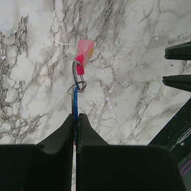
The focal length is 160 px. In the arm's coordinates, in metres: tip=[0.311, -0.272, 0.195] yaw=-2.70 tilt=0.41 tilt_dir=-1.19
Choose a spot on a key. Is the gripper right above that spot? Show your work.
Key: pixel (75, 101)
Going straight down, the gripper lands at: (78, 66)
Offset right in the image ≈ -0.001 m
Offset up in the image ≈ 0.021 m, ignoring height (the point only appears below the landing spot because of the viewpoint)
Image right, in the arm's axes = (cos(yaw), sin(yaw)) = (cos(-2.70), sin(-2.70)) = (-0.904, -0.427)
Image up, in the arm's axes = (-sin(yaw), cos(yaw)) = (0.427, -0.904)
Move = offset right × image right + offset up × image up = -0.001 × (-0.904, -0.427) + 0.021 × (0.427, -0.904) = (0.010, -0.019) m
Target = tip + move = (0.311, -0.272) + (0.010, -0.019) = (0.321, -0.291) m
Distance to move = √(0.010² + (-0.019)²) = 0.021 m
Lined up (within 0.02 m)? 0.021 ≥ 0.02, so no
